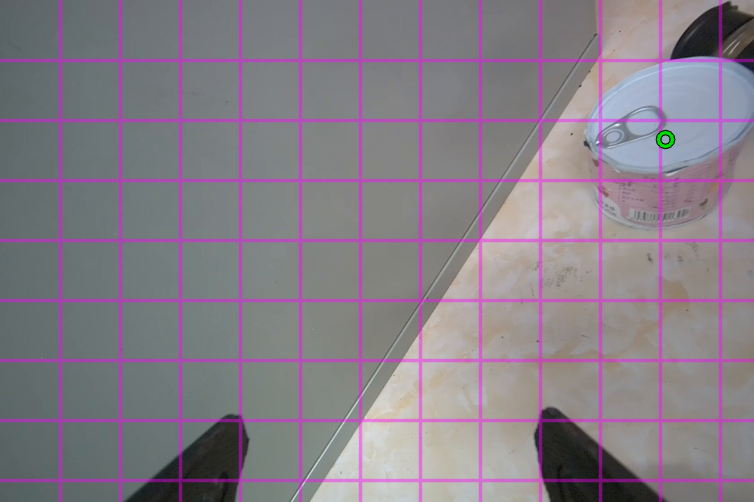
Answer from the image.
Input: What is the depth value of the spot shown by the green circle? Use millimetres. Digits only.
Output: 167
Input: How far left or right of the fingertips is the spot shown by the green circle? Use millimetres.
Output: right: 155
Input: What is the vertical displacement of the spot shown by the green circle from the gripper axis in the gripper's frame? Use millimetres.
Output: up: 66
